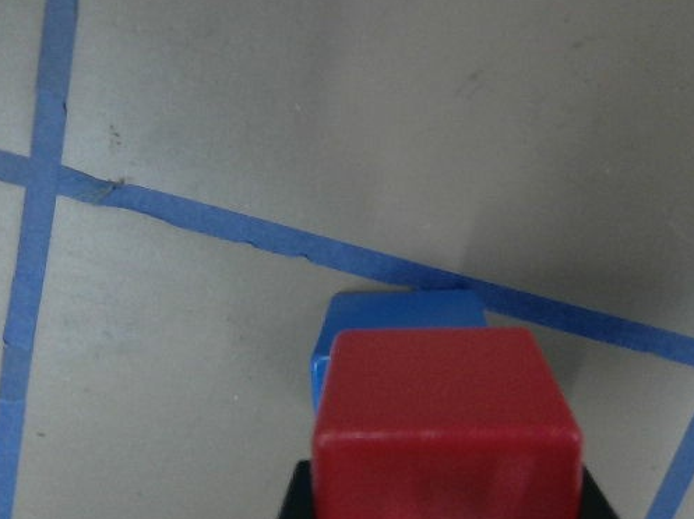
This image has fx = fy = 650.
- depth to the surface at x=286, y=127: 7.9 inches
- relative depth the surface at x=228, y=110 wrt the surface at x=434, y=419: 2.9 inches
- the surface at x=27, y=484 distance from viewpoint: 9.6 inches
- measured depth of the surface at x=655, y=70: 7.4 inches
- true distance the surface at x=629, y=89 to the surface at x=434, y=419: 4.9 inches
- the surface at x=421, y=70 depth value: 7.6 inches
